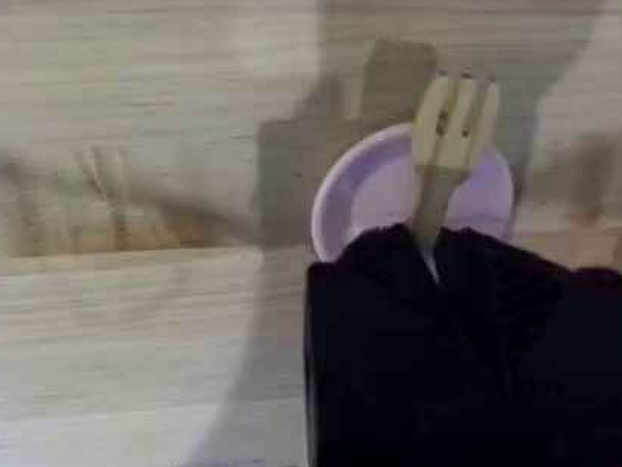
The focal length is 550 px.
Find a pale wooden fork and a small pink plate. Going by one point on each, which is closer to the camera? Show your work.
Pale wooden fork: at (456, 118), depth ≈ 19.2 cm
Small pink plate: at (368, 190), depth ≈ 21.3 cm
Depths: 19.2 < 21.3
Closer: pale wooden fork
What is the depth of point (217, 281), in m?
0.23
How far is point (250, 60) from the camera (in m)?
0.19
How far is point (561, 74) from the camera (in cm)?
20.5
